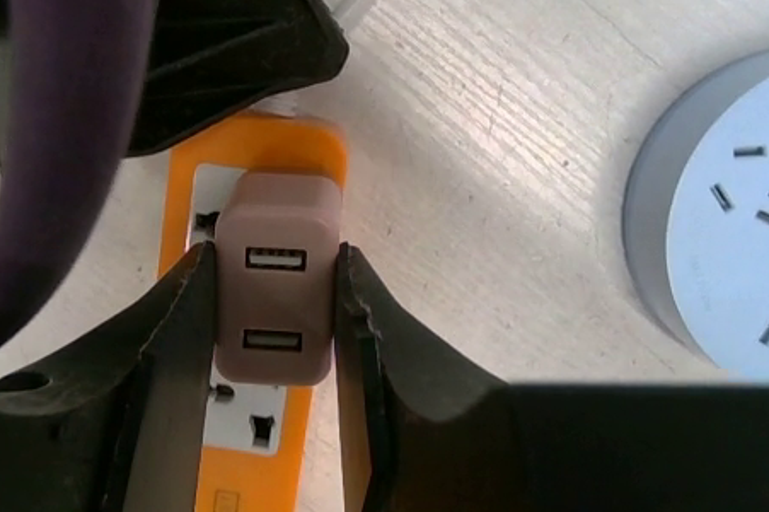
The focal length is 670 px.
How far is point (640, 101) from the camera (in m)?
0.201
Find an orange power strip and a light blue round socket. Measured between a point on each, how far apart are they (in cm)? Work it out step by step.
Orange power strip: pixel (246, 494), depth ≈ 19.4 cm
Light blue round socket: pixel (739, 185), depth ≈ 17.5 cm
Offset in the image plane ≈ 16.0 cm
Depth offset = 19.4 - 17.5 = 1.9 cm
Straight-line distance = √(offset in the image plane² + depth offset²) = √(16.0² + 1.9²) = 16.1 cm
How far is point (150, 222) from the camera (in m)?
0.219
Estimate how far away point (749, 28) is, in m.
0.195
